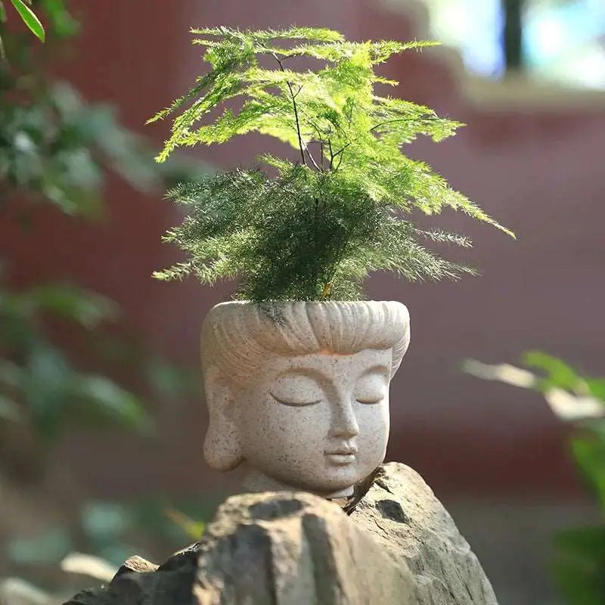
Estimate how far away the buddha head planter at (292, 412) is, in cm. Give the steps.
Edges: (200, 348), (408, 348)
Actual span ~ 11.3 cm
Span in the image = 408 - 200 = 208 px
Focal length ~ 2750 px
Depth = focal length * actual span / span in the image = 2750 * 11.3 / 208 = 149.4 cm
